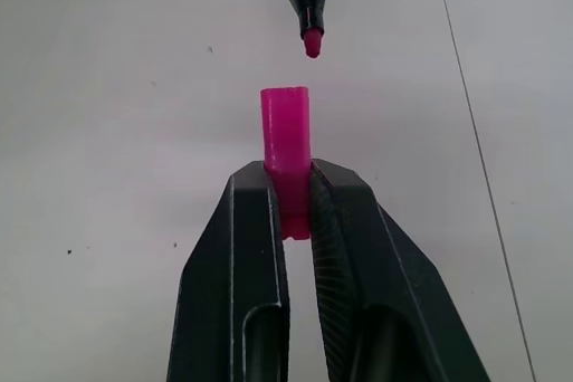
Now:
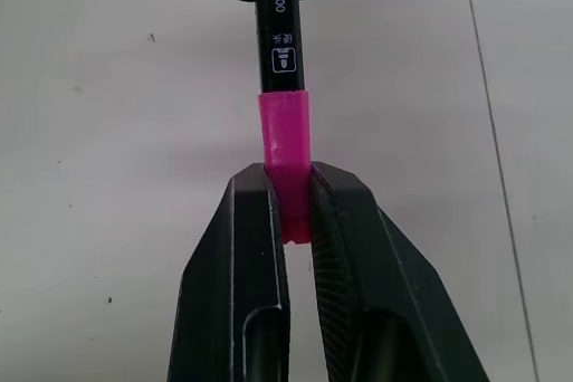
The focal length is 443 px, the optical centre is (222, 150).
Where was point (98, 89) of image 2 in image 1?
[151, 85]
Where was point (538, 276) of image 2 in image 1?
[515, 255]
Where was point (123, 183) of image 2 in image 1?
[168, 157]
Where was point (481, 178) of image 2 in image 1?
[462, 171]
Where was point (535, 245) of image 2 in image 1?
[511, 229]
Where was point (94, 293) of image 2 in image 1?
[143, 240]
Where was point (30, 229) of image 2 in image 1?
[93, 188]
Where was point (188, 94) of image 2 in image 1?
[221, 91]
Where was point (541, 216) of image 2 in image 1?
[514, 206]
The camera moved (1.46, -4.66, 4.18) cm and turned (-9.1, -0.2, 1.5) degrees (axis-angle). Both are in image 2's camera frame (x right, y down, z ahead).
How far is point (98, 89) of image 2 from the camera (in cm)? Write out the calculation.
In image 1: (151, 85)
Lens distortion: small
Without the rotation = (151, 85) rotated by (9.1, 0.2, -1.5) degrees = (147, 13)
Parallax in y = 13 - 89 = -76 px
Pixels from centre = 13 - 150 = -137 px
Depth = (focal length * move down - pixels from centre * move ahead) / parallax = (443 * (-4.66) - (-137) * 4.18) / (-76) = (-2064.38 - (-572.66)) / (-76) = -1491.72 / (-76) = 19.6 cm
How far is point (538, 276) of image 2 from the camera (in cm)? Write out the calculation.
In image 1: (515, 255)
Lens distortion: too large to triangulate
Depth by eye ≈ 21.7 cm
